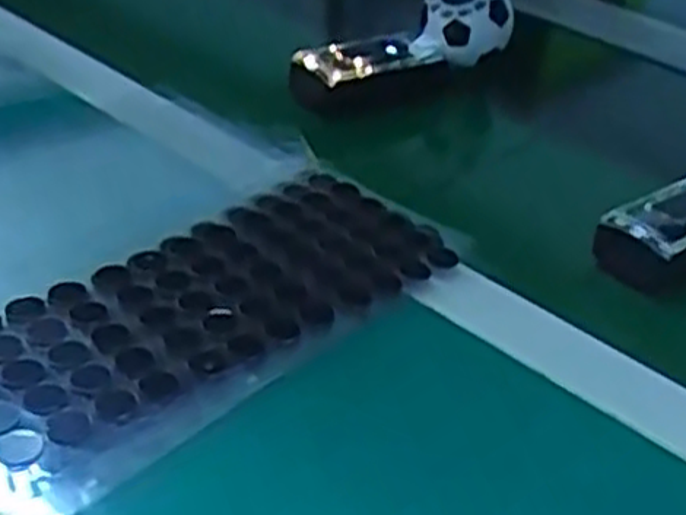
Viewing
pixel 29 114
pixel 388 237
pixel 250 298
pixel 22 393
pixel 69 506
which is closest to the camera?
pixel 69 506

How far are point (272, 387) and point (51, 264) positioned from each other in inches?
4.86

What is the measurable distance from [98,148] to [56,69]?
3.82 inches

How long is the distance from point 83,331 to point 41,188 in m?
0.13

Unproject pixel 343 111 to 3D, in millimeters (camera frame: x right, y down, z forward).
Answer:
(0, -92, 617)

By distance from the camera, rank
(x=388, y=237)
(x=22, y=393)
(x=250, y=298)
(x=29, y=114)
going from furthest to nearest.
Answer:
(x=29, y=114) > (x=388, y=237) > (x=250, y=298) > (x=22, y=393)

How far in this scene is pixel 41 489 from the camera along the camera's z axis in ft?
1.13

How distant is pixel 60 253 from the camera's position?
0.45 metres

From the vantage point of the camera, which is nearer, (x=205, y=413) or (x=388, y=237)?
(x=205, y=413)

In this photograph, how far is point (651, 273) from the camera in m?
0.48

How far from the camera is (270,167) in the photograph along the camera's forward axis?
0.54 meters

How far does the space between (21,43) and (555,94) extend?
777mm

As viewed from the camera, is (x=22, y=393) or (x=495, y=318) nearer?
(x=22, y=393)

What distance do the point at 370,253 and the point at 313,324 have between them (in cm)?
5.9

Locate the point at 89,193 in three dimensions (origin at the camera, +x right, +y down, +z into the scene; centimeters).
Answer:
(-12.7, -3.2, 49.6)

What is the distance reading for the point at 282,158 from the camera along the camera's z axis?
54.9cm

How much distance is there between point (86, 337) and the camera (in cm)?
40.7

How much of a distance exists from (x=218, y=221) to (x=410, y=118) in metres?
0.22

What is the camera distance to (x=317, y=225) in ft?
1.61

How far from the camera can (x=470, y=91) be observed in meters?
0.68

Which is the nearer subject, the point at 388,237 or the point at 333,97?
the point at 388,237

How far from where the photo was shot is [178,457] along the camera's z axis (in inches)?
14.42

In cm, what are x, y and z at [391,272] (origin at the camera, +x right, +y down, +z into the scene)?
(2.3, 0.7, 46.0)
